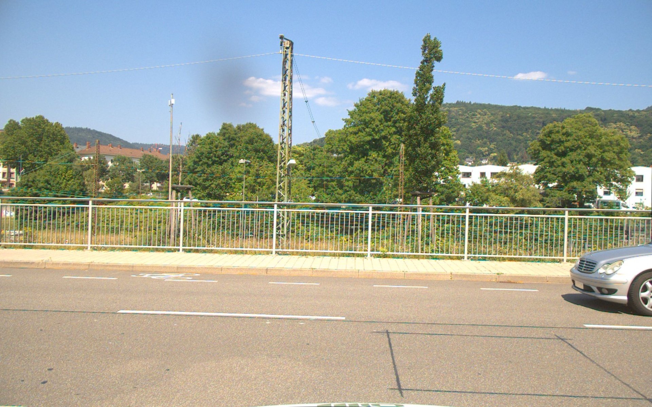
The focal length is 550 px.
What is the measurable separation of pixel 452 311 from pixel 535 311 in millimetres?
1280

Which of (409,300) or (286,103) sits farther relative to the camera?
(286,103)

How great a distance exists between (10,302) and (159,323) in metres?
2.77

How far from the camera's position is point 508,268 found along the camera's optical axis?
12383 mm

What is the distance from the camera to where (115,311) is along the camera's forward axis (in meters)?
7.23

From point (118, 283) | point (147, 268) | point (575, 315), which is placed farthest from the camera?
point (147, 268)

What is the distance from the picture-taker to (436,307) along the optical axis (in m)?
7.97

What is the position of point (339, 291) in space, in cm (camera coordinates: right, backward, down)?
(13, -940, 150)

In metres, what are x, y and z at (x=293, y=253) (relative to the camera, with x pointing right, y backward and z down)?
(-1.03, -14.80, 1.39)

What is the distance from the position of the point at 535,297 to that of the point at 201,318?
548 centimetres

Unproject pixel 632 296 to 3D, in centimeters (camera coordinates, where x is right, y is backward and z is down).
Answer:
(438, -798, 134)

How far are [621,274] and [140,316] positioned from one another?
6876 millimetres

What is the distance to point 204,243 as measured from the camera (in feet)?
51.5

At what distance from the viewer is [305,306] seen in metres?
8.01

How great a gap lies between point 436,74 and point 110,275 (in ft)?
33.5

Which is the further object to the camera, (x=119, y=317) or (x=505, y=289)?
(x=505, y=289)

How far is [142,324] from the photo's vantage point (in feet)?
21.5

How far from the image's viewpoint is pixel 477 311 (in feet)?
25.6

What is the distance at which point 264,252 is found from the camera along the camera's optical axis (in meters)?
15.2

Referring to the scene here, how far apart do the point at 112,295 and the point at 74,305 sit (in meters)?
0.98

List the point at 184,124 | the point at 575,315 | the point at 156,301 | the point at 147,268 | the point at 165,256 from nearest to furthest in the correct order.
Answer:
the point at 575,315, the point at 156,301, the point at 147,268, the point at 165,256, the point at 184,124

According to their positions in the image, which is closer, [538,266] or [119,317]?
[119,317]

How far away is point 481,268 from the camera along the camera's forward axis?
12.4 metres
